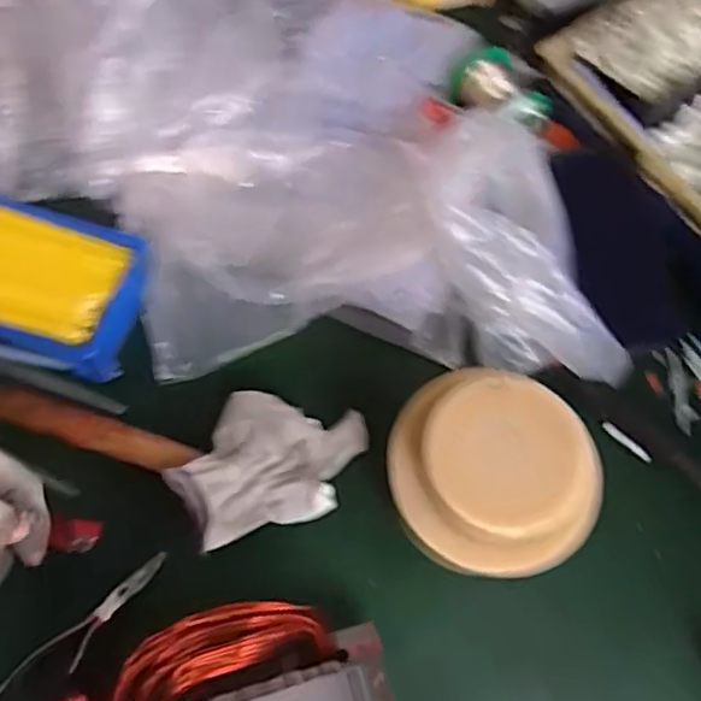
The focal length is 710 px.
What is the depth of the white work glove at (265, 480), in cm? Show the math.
Endpoints: (163, 471), (342, 470)
Real size ≈ 11.8 cm
Size in pixels = √((342 − 163)² + (471 − 470)²) = 179 px
Distance = focal length × real size / size in pixels = 710 × 11.8 / 179 = 46.8 cm
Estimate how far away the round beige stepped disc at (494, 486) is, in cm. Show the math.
Endpoints: (386, 472), (603, 472)
Real size ≈ 11.8 cm
Size in pixels = 603 − 386 = 217 px
Distance = focal length × real size / size in pixels = 710 × 11.8 / 217 = 38.6 cm
